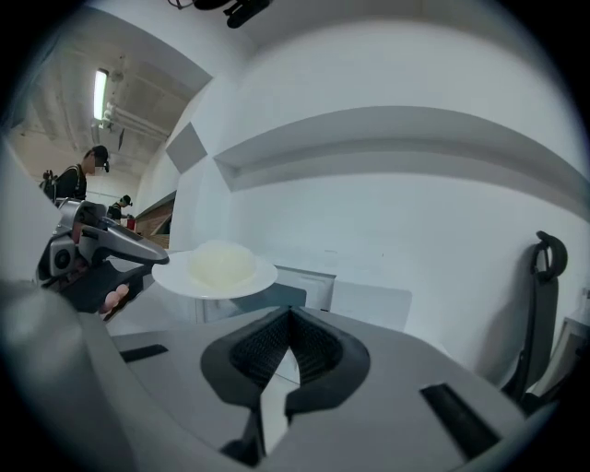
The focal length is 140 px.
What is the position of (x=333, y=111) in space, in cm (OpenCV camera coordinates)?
(12.1, -39.1, 34.2)

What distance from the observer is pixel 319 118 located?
1.243ft

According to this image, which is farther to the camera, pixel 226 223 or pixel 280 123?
pixel 226 223

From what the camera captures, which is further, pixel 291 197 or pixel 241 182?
pixel 241 182

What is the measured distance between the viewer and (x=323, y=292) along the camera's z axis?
194 millimetres

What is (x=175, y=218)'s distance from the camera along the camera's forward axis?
0.727 m

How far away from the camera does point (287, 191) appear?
1.895 ft

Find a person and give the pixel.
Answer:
[88, 166]

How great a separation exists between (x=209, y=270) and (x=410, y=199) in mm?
552

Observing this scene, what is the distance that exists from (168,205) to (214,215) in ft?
4.481

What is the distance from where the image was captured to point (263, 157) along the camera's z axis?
2.089 ft

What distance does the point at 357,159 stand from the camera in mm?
458

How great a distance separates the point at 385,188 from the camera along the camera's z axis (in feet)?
1.348

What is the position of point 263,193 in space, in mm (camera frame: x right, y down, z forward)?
(-149, -203, 637)

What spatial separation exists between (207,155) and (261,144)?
12.75 inches

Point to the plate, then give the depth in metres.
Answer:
(175, 276), 0.118 metres

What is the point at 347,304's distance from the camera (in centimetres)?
15.6

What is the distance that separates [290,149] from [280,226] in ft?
1.150

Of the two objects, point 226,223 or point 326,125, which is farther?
point 226,223
